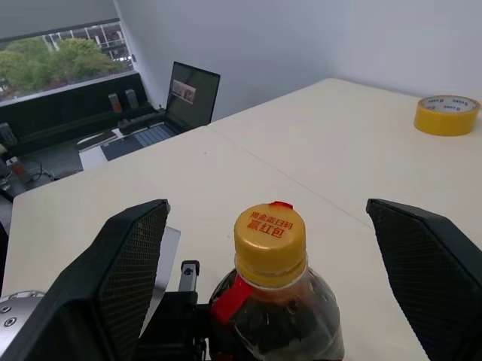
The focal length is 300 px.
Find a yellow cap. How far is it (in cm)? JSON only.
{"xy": [269, 235], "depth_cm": 10.5}
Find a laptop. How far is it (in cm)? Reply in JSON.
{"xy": [193, 86], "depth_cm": 94.2}
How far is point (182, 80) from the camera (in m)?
0.968
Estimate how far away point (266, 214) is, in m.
0.113
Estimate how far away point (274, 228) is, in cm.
10.8
